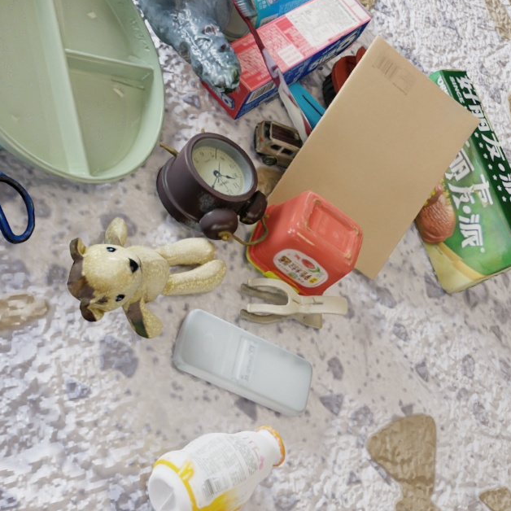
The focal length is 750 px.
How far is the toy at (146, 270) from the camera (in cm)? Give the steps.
Edges: (68, 275), (224, 275)
Real size ≈ 12.8 cm
Size in the image = 224 - 68 = 156 px
Depth = focal length · real size / size in the image = 750 · 12.8 / 156 = 61.5 cm
